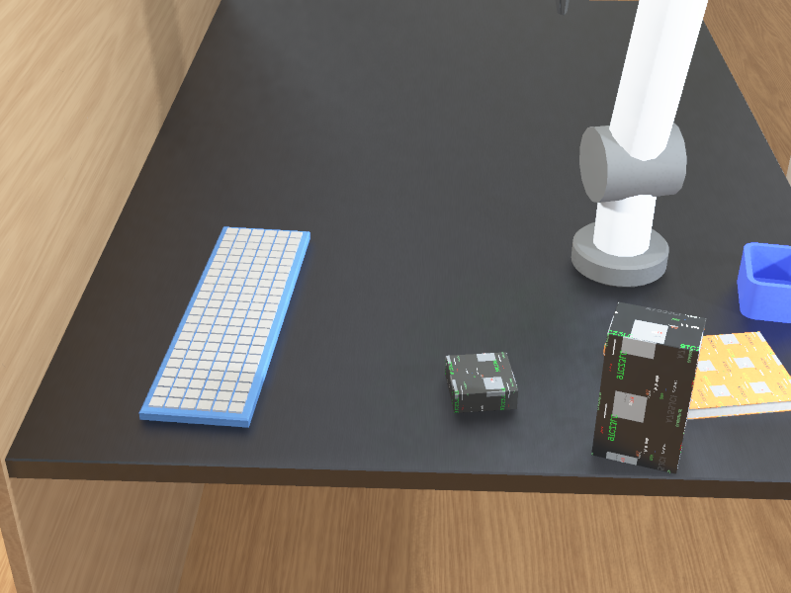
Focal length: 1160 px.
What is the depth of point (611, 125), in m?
1.522
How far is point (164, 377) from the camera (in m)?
1.405
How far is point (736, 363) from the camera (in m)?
1.432
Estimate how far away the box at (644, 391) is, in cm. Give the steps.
Physical size ~ 18.2 cm
Opposite edges: (631, 464), (659, 310)
Apparent size = sqrt((659 - 631)**2 + (464 - 310)**2) = 157 px
Depth = focal length * physical size / apparent size = 1160 * 18.2 / 157 = 134.5 cm
